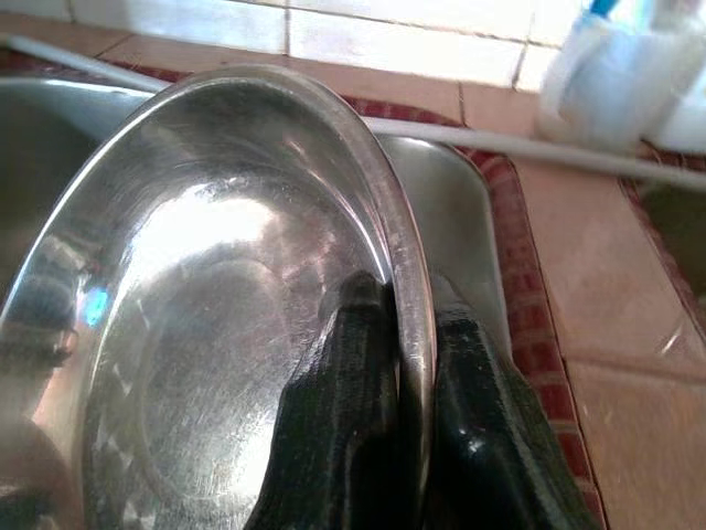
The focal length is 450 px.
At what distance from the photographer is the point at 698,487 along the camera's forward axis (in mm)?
137

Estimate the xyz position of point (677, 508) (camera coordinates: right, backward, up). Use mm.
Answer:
(97, -131, -74)

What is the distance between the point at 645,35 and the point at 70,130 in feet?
1.25

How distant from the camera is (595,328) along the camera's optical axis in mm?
177

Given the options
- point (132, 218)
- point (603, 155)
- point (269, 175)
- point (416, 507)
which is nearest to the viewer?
point (416, 507)

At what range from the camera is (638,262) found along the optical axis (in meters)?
0.21

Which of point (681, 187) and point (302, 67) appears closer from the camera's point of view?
point (681, 187)

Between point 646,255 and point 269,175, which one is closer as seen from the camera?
point 269,175

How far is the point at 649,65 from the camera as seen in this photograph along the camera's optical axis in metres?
0.25

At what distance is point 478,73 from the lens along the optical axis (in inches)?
14.07

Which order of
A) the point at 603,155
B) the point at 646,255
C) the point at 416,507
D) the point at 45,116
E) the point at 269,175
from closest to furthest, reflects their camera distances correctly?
the point at 416,507
the point at 269,175
the point at 646,255
the point at 603,155
the point at 45,116

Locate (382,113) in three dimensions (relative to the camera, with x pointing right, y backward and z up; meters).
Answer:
(0.020, -0.300, 0.098)

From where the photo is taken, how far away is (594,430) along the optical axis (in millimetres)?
147

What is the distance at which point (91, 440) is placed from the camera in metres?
0.16

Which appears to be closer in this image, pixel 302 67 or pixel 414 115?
pixel 414 115

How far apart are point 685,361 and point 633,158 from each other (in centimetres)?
15.3

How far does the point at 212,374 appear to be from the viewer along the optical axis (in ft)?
0.45

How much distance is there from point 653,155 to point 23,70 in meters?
0.43

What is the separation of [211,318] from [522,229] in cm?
15.2

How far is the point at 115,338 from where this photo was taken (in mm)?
169

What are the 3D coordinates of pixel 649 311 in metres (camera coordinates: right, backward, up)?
(0.125, -0.186, -0.022)

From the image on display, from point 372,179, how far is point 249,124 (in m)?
0.07

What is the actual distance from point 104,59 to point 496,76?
29.6 cm
